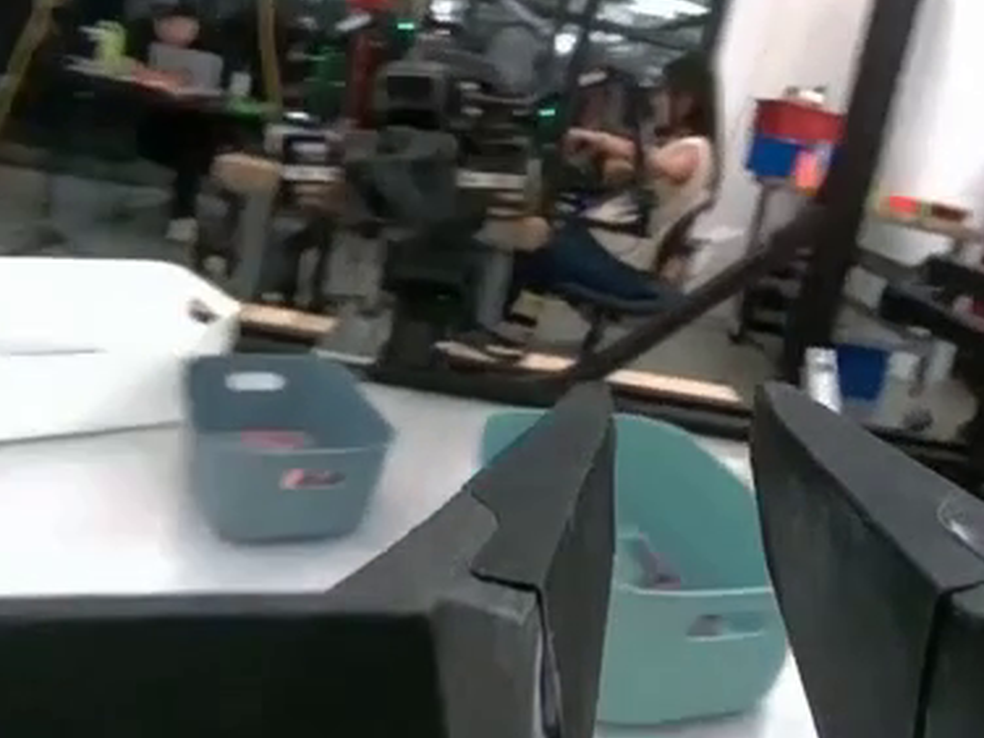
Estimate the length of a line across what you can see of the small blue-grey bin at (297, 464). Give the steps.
Physical span ~ 10.8 cm
Edges: (191, 450), (390, 443)
Apparent span = sqrt((390 - 191)**2 + (450 - 443)**2) = 199 px
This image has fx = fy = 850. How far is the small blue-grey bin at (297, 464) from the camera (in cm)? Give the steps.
Distance = focal length * physical span / apparent span = 850 * 10.8 / 199 = 46.1 cm
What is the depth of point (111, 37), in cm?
313.1
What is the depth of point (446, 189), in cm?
57.3
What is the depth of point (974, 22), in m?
4.603
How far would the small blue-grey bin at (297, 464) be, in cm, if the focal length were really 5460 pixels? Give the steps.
Distance = focal length * physical span / apparent span = 5460 * 10.8 / 199 = 296.3 cm
